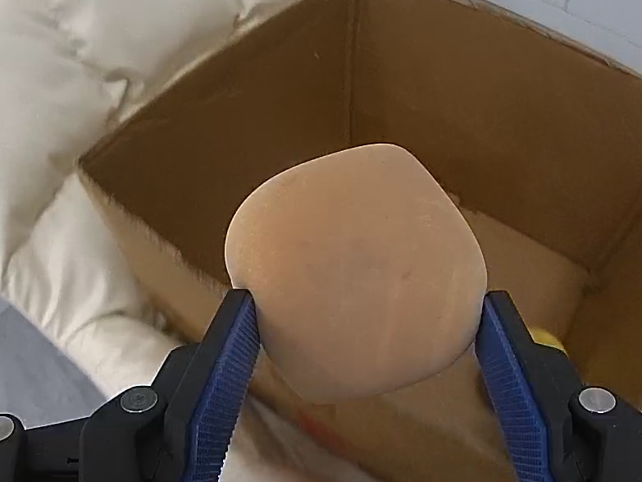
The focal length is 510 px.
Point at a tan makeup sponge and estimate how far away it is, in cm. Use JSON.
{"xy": [360, 266], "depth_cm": 11.1}
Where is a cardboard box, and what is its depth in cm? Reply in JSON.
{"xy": [570, 162], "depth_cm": 38.9}
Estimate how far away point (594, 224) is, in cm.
41.3
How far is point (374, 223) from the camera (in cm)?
11.5
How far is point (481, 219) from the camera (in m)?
0.486
